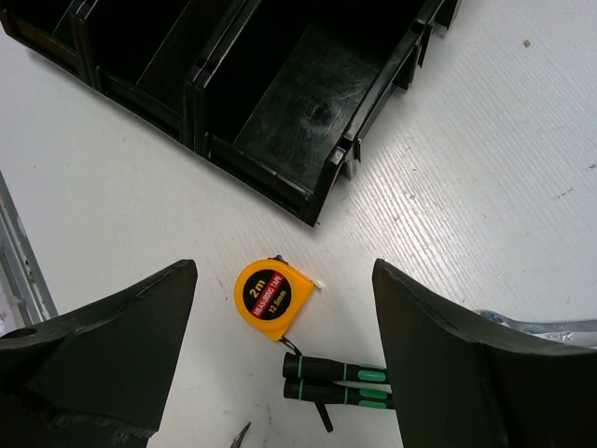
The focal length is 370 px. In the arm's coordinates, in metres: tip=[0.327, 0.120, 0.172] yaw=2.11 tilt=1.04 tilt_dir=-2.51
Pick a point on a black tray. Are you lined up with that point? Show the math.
Black tray: pixel (272, 88)
Going straight down, the gripper lands at: (320, 277)
Gap right in the picture ~ -0.043 m
Gap up in the picture ~ 0.169 m
Picture right, in the arm's axes = (cos(yaw), sin(yaw)) = (cos(2.11), sin(2.11)) = (-0.513, 0.858)
Picture up, in the arm's axes = (-sin(yaw), cos(yaw)) = (-0.858, -0.513)
Move = gap right * picture right + gap up * picture up = -0.043 * (-0.513, 0.858) + 0.169 * (-0.858, -0.513) = (-0.123, -0.124) m
Target = tip + move = (0.327, 0.120) + (-0.123, -0.124) = (0.204, -0.004) m
Length of the move = sqrt((-0.123)**2 + (-0.124)**2) = 0.175 m
Lined up (within 0.02 m)? 0.175 >= 0.02, so no
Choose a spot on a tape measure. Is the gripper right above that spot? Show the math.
Tape measure: pixel (272, 291)
Going straight down, the gripper lands at: (320, 277)
Gap right in the picture ~ -0.036 m
Gap up in the picture ~ -0.011 m
Picture right, in the arm's axes = (cos(yaw), sin(yaw)) = (cos(2.11), sin(2.11)) = (-0.513, 0.858)
Picture up, in the arm's axes = (-sin(yaw), cos(yaw)) = (-0.858, -0.513)
Move = gap right * picture right + gap up * picture up = -0.036 * (-0.513, 0.858) + (-0.011) * (-0.858, -0.513) = (0.028, -0.025) m
Target = tip + move = (0.327, 0.120) + (0.028, -0.025) = (0.355, 0.095) m
Length of the move = sqrt(0.028**2 + (-0.025)**2) = 0.038 m
Lined up (within 0.02 m)? 0.038 >= 0.02, so no
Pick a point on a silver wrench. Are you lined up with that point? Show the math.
Silver wrench: pixel (579, 333)
Going straight down, the gripper lands at: (320, 277)
Gap right in the picture ~ 0.190 m
Gap up in the picture ~ -0.039 m
Picture right, in the arm's axes = (cos(yaw), sin(yaw)) = (cos(2.11), sin(2.11)) = (-0.513, 0.858)
Picture up, in the arm's axes = (-sin(yaw), cos(yaw)) = (-0.858, -0.513)
Move = gap right * picture right + gap up * picture up = 0.190 * (-0.513, 0.858) + (-0.039) * (-0.858, -0.513) = (-0.064, 0.183) m
Target = tip + move = (0.327, 0.120) + (-0.064, 0.183) = (0.263, 0.303) m
Length of the move = sqrt((-0.064)**2 + 0.183**2) = 0.194 m
Lined up (within 0.02 m)? 0.194 >= 0.02, so no
